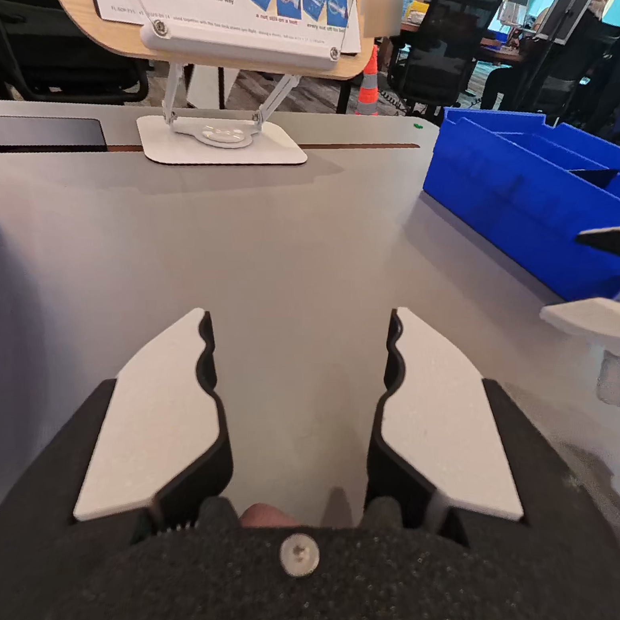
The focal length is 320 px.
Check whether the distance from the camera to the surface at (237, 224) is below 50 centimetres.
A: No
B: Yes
B
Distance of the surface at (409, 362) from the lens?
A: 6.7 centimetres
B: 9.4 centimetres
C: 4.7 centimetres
B
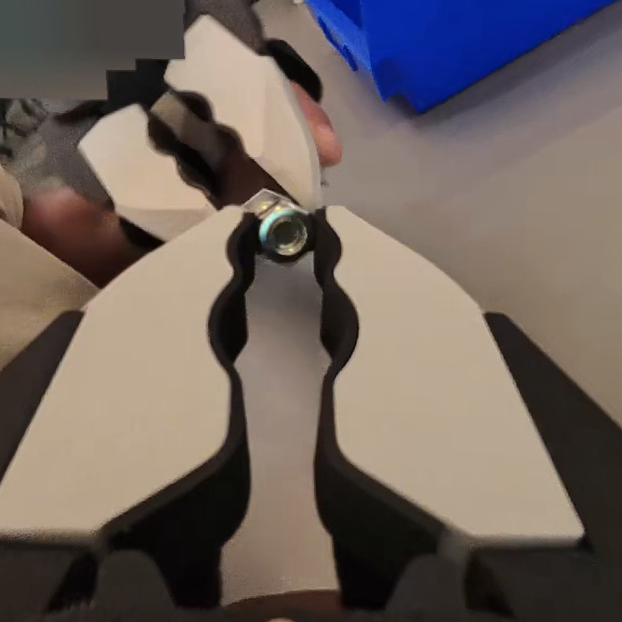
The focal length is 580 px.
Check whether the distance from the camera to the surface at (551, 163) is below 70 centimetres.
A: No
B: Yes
B
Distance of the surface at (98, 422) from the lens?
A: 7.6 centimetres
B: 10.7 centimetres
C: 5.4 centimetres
A
